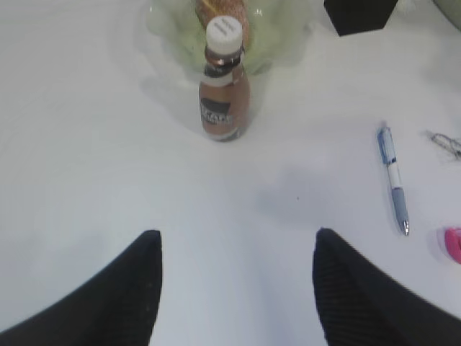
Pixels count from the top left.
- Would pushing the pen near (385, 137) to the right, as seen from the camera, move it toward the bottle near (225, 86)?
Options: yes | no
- no
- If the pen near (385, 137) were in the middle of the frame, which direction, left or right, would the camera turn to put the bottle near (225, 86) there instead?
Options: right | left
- left
